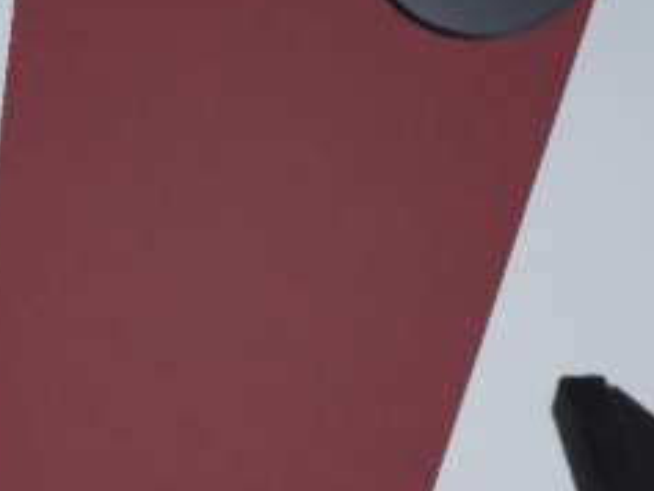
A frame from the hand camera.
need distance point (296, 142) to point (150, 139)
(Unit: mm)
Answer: approximately 62 mm
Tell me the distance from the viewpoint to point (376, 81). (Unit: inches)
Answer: approximately 16.5 in
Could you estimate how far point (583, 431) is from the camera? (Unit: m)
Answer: approximately 0.126 m
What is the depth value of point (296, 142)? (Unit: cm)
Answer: approximately 43.5 cm
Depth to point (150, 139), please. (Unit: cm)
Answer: approximately 44.2 cm
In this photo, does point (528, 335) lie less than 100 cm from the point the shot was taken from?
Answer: yes
